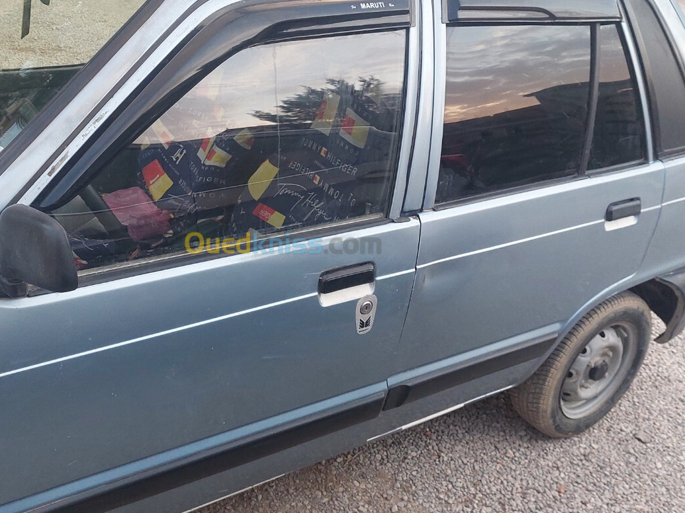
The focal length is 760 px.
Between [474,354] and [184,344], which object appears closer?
[184,344]

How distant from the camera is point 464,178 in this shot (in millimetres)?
2378

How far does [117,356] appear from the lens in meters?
1.80

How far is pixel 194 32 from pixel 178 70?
0.10 m

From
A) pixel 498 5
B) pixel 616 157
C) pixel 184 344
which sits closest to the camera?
pixel 184 344

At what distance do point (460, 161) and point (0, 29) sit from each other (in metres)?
1.47

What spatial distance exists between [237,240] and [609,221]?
147 centimetres

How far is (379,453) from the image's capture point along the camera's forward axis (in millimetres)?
3094

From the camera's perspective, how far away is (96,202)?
1744 millimetres

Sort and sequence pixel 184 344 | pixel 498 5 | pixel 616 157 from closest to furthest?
1. pixel 184 344
2. pixel 498 5
3. pixel 616 157

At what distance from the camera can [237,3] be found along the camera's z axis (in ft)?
6.02

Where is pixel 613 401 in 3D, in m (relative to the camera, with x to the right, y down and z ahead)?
(1.18, 0.64, 3.48)

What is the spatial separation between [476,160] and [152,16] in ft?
3.60

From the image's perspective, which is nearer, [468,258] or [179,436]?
[179,436]

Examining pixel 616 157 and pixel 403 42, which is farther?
pixel 616 157

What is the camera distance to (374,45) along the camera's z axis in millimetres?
2117

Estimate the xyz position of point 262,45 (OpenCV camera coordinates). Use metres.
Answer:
(-0.20, -0.53, 1.91)

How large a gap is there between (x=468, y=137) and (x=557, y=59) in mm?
495

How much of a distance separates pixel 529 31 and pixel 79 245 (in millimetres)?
1575

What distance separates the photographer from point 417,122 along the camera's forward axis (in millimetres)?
2201

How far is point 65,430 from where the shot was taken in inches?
70.7

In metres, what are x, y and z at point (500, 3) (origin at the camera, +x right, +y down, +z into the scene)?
(0.48, -0.77, 2.35)

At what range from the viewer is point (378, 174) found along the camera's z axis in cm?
219
